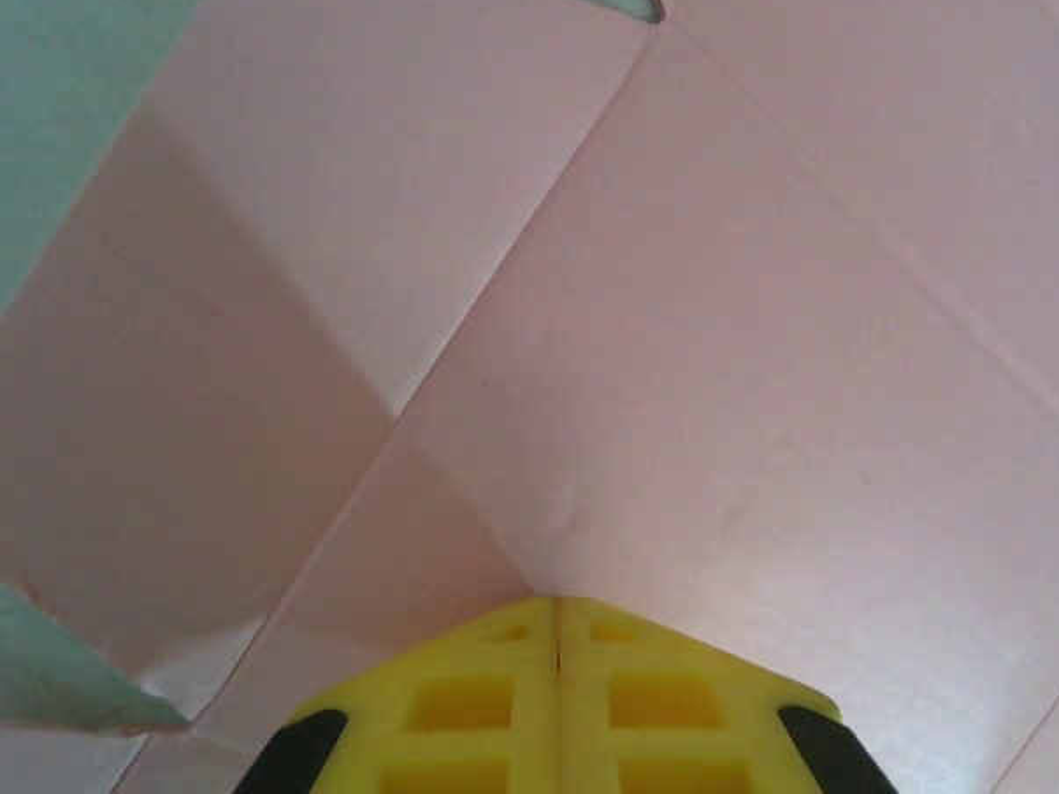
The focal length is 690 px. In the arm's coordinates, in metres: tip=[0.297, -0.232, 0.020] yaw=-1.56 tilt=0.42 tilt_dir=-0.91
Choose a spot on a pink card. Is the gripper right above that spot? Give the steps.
Pink card: pixel (791, 390)
Spot straight below the gripper: (550, 624)
Offset right in the image ≈ 0.036 m
Offset up in the image ≈ 0.031 m
Image right, in the arm's axes = (cos(yaw), sin(yaw)) = (cos(-1.56), sin(-1.56)) = (0.011, -1.000)
Image up, in the arm's axes = (-sin(yaw), cos(yaw)) = (1.000, 0.011)
Move = offset right × image right + offset up × image up = 0.036 × (0.011, -1.000) + 0.031 × (1.000, 0.011) = (0.031, -0.036) m
Goal = tip + move = (0.297, -0.232) + (0.031, -0.036) = (0.328, -0.268) m
Distance to move = √(0.031² + (-0.036)²) = 0.048 m
Lined up (within 0.02 m)? 0.048 ≥ 0.02, so no
